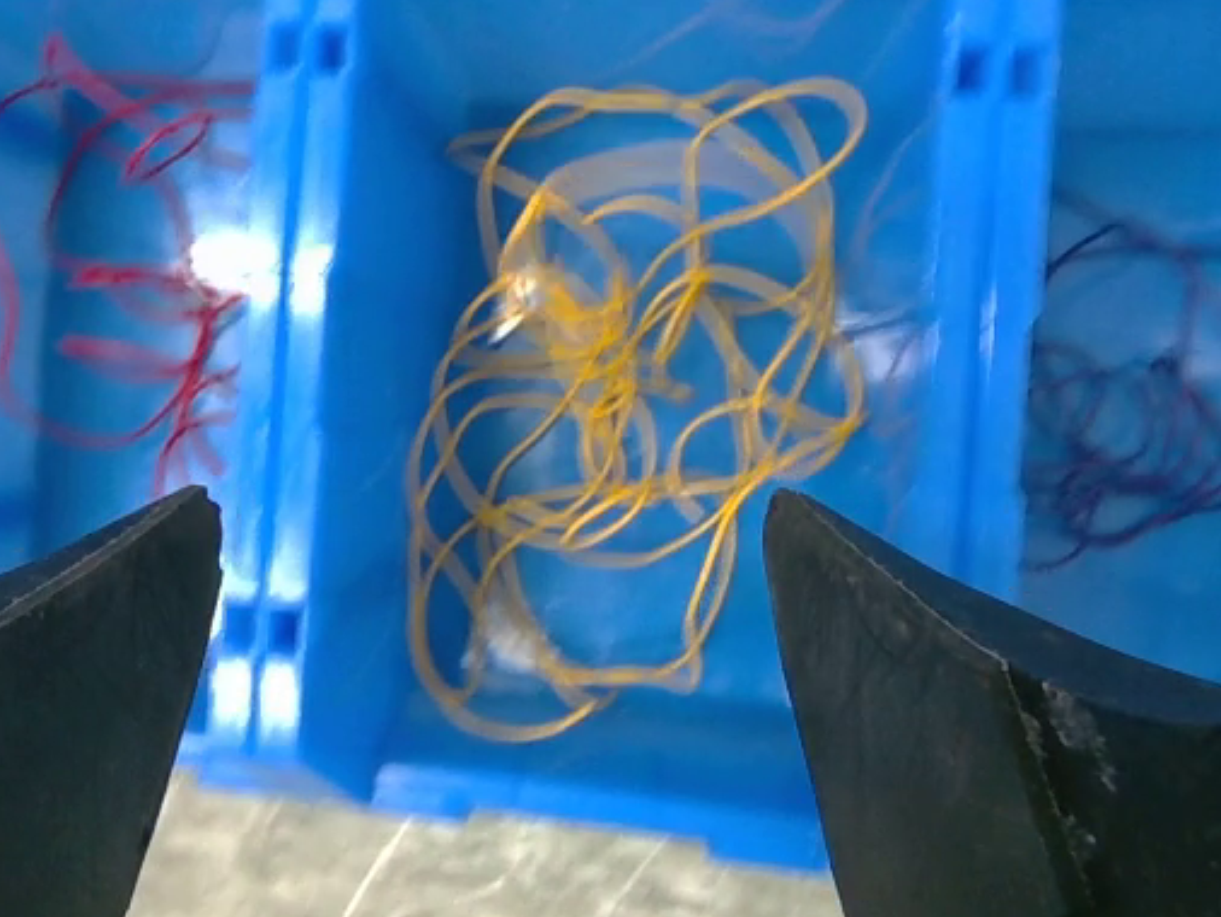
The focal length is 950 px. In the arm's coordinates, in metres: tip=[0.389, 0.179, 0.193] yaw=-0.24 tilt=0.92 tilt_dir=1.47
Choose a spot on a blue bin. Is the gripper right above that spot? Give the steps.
Blue bin: pixel (1142, 109)
Spot straight below the gripper: (601, 467)
Gap right in the image ≈ 0.158 m
Gap up in the image ≈ 0.106 m
Image right, in the arm's axes = (cos(yaw), sin(yaw)) = (cos(-0.24), sin(-0.24)) = (0.971, -0.238)
Image up, in the arm's axes = (-sin(yaw), cos(yaw)) = (0.238, 0.971)
Move = gap right × image right + gap up × image up = 0.158 × (0.971, -0.238) + 0.106 × (0.238, 0.971) = (0.179, 0.065) m
Goal = tip + move = (0.389, 0.179) + (0.179, 0.065) = (0.568, 0.244) m
Distance to move = √(0.179² + 0.065²) = 0.190 m
Lined up (within 0.02 m)? 0.190 ≥ 0.02, so no
